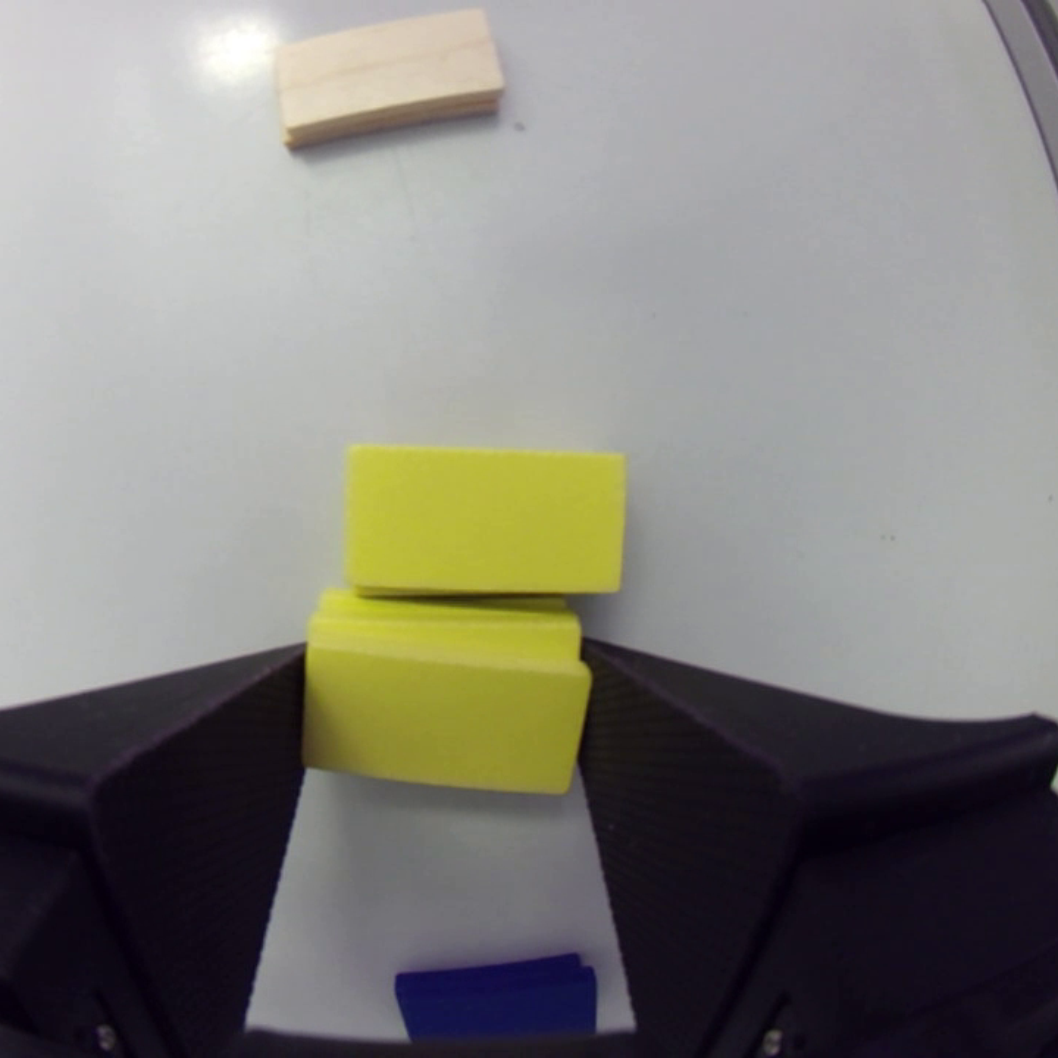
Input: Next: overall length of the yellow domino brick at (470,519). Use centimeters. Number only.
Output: 4.4
